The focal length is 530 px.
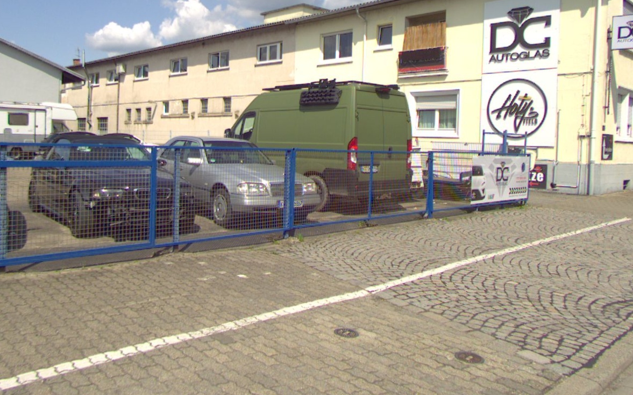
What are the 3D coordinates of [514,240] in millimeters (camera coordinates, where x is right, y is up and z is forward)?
(2968, -605, 8807)

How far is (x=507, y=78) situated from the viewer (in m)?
19.9

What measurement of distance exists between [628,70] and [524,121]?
12.3ft

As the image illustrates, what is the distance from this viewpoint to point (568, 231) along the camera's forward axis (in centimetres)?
1005

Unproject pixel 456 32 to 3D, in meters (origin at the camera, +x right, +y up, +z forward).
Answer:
(5.27, 6.07, 20.93)

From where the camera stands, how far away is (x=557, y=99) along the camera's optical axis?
744 inches

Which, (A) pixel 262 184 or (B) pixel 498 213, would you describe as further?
(B) pixel 498 213

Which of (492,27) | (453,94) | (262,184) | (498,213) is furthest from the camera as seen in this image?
(453,94)

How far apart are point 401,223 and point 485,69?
489 inches

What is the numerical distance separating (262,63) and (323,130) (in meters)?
18.2

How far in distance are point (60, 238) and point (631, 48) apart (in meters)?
19.8

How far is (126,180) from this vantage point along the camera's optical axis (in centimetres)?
577

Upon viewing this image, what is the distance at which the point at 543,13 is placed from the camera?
1887 centimetres

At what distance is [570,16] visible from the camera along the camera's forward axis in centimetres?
1847

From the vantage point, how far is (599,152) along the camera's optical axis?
18257 mm

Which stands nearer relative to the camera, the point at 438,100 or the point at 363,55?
the point at 438,100

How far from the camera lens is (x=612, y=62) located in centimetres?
1822

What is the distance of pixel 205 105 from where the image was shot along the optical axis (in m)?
31.4

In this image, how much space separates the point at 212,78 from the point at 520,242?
2496cm

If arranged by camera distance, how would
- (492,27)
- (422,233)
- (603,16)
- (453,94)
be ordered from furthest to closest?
(453,94), (492,27), (603,16), (422,233)

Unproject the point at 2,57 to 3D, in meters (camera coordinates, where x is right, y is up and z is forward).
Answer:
(-18.93, 8.06, 29.38)

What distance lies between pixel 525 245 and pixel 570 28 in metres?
12.9

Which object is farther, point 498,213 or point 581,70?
point 581,70
